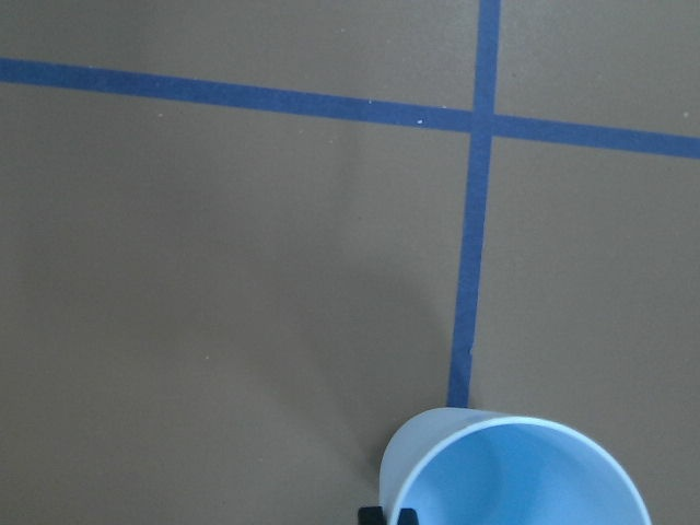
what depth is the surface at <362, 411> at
227 mm
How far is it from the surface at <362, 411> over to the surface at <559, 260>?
114 mm
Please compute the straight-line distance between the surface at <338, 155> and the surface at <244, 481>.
150 mm
